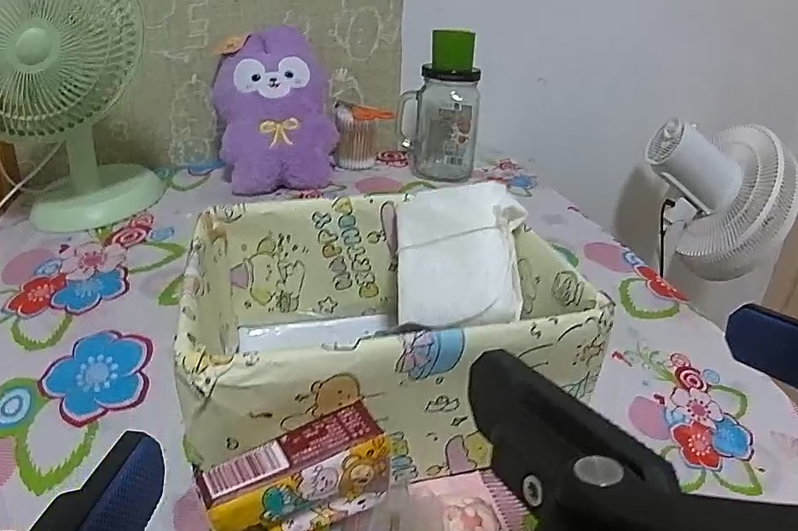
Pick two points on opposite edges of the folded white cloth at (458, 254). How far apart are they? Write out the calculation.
True span ≈ 7.2 cm
Edges: (396, 256), (516, 254)
Span in pixels = sqrt((516 - 396)^2 + (256 - 254)^2) = 120 px
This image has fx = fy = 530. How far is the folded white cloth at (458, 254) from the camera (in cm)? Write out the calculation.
Depth = focal length * true span / span in pixels = 530 * 7.2 / 120 = 31.8 cm
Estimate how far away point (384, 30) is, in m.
0.672
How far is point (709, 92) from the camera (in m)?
0.834
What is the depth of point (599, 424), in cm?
7.6
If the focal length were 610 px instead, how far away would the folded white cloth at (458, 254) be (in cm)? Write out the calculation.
Depth = focal length * true span / span in pixels = 610 * 7.2 / 120 = 36.6 cm
